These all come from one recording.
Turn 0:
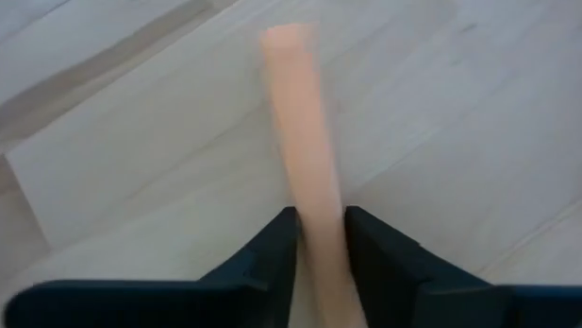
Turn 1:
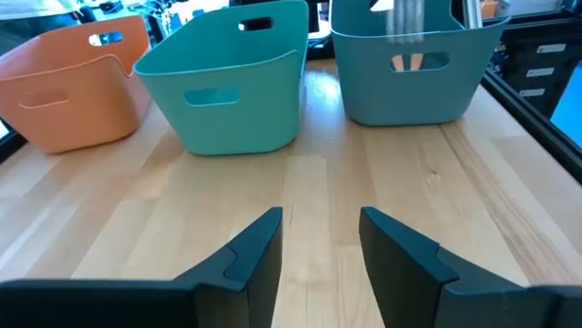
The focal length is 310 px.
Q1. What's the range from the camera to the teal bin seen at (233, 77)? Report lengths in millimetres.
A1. ~302 millimetres.

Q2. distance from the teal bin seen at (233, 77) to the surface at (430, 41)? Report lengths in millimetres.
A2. ~200 millimetres.

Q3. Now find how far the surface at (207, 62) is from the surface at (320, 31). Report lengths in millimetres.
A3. ~275 millimetres.

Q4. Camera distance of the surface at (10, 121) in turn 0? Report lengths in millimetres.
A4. ~129 millimetres.

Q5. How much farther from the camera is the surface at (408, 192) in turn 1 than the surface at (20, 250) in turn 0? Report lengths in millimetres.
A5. 183 millimetres.

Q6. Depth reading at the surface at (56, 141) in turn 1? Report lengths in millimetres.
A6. ~434 millimetres.

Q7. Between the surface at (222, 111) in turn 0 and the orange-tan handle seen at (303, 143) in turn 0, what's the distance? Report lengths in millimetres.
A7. ~37 millimetres.

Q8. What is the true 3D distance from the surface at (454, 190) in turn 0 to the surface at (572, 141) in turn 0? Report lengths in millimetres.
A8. ~49 millimetres.

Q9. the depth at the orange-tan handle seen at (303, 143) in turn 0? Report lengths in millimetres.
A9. ~112 millimetres.

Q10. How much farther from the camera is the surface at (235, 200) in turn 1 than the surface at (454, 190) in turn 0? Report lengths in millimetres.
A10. 213 millimetres.

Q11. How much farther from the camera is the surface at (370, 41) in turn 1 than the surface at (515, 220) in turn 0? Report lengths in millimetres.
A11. 202 millimetres.

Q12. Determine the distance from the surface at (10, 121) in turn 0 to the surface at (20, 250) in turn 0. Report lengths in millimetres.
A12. ~54 millimetres.

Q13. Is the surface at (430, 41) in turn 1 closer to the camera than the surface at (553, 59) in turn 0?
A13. No.

